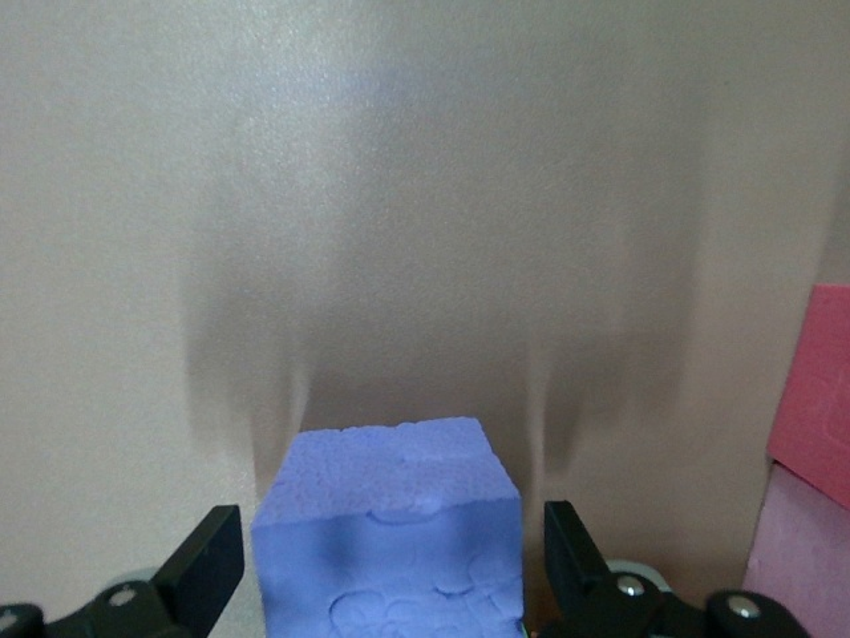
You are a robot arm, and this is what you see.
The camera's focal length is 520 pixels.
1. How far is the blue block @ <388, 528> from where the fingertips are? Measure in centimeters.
6.1 centimeters from the fingertips.
